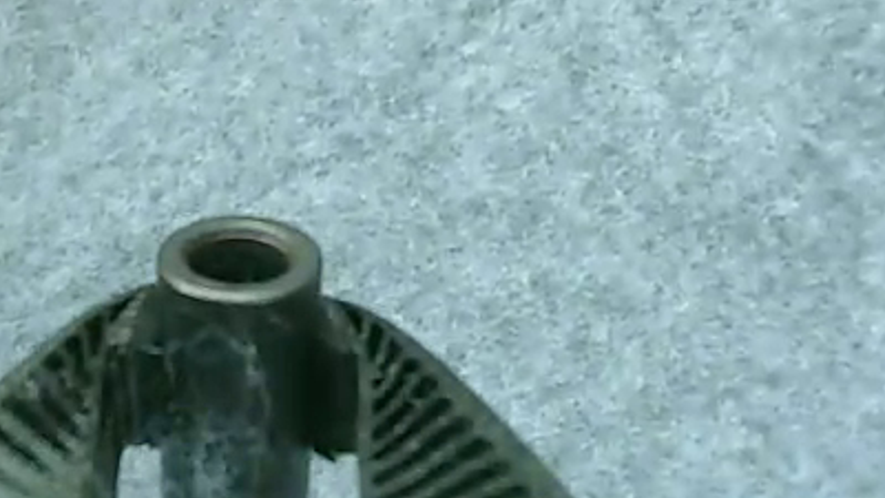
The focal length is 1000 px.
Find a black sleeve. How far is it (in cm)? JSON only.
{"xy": [231, 423], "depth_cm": 11.1}
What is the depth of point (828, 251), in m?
0.190
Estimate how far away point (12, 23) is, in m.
0.235
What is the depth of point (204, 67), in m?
0.224
